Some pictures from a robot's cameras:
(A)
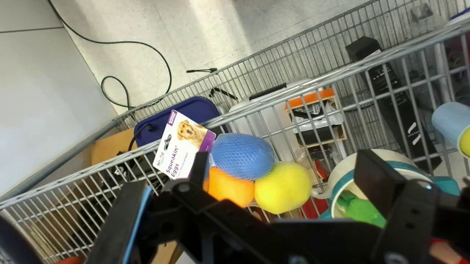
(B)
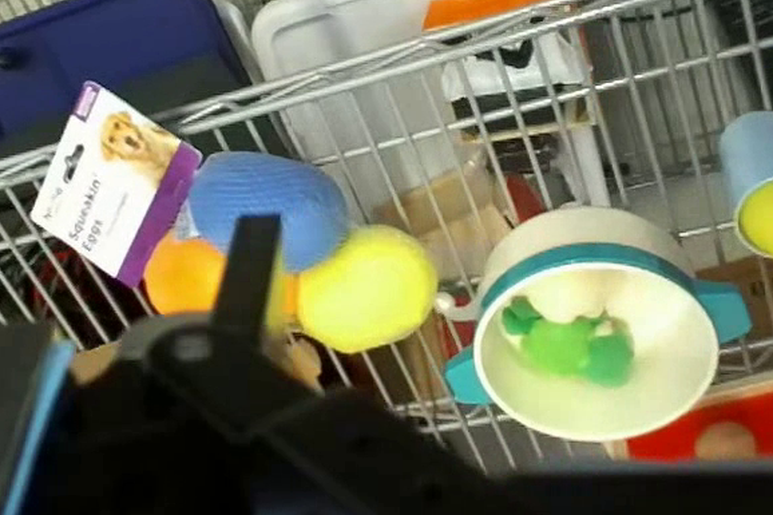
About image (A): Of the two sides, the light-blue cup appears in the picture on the right.
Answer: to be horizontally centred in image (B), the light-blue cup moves left.
